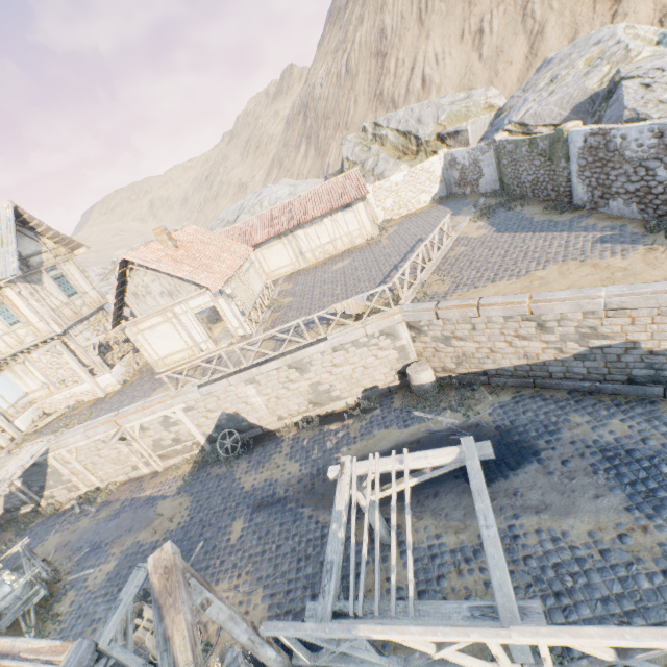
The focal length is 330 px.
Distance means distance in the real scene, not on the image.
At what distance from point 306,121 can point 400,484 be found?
76.3 meters

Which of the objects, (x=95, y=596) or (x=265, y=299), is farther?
(x=265, y=299)

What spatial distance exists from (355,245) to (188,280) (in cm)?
1257

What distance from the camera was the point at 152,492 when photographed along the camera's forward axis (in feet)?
49.0

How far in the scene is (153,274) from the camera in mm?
15430

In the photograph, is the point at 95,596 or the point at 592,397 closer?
the point at 592,397

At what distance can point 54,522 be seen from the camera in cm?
1598

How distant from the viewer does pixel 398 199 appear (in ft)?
84.1

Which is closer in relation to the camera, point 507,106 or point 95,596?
point 95,596

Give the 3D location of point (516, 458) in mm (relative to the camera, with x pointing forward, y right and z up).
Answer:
(9539, 5232, -3562)

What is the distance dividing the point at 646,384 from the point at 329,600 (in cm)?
1021

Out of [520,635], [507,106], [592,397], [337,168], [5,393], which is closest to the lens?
[520,635]

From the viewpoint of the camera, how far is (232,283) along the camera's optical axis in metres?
16.9

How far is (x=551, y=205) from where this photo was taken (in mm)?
15547

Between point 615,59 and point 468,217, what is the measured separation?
902cm

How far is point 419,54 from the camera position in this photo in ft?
149

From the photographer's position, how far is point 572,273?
403 inches

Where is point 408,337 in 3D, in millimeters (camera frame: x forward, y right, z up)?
(13133, 2934, -144)

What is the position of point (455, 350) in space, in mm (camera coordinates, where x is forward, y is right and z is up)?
(12312, 4521, -635)

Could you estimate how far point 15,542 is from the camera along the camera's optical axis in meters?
15.8

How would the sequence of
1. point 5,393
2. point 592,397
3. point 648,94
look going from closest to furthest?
point 592,397 → point 648,94 → point 5,393

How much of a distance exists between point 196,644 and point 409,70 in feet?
196

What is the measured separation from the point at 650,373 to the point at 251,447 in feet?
46.4
